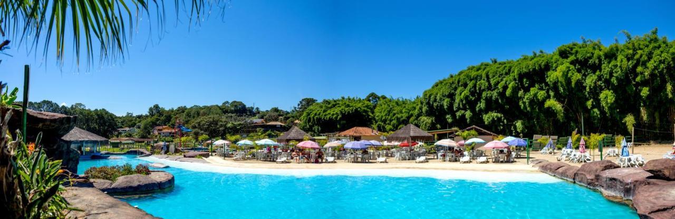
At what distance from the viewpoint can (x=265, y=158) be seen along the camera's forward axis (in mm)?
20875

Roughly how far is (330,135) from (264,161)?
24.6 metres

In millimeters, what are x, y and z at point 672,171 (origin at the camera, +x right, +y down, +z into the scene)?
(7567, 1413, 8969)

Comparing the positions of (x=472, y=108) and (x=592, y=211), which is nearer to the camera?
(x=592, y=211)

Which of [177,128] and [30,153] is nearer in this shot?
[30,153]

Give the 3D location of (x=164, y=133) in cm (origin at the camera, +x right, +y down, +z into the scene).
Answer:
(-2909, 413, 6681)

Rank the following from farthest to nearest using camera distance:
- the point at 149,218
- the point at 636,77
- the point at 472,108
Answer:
the point at 472,108, the point at 636,77, the point at 149,218

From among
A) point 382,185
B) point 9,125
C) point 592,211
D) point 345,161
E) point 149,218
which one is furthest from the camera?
point 345,161

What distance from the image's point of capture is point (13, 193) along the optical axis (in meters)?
2.39

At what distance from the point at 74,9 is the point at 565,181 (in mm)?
13933

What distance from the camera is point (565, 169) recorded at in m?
13.1

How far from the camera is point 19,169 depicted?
2.73 meters

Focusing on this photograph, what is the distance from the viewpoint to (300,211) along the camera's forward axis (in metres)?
9.79

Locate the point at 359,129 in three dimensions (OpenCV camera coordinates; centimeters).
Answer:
(213, 193, 3766)

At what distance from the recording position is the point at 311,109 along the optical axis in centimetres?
5831

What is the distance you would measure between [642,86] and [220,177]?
25.1 m

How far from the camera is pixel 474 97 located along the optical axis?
34.2 m

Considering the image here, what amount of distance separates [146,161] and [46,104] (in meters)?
54.3

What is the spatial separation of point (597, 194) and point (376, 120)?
134 feet

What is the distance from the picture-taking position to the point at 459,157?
18984 millimetres

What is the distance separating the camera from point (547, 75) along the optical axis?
28969mm

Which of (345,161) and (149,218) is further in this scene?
(345,161)

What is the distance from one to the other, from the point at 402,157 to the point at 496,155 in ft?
15.2
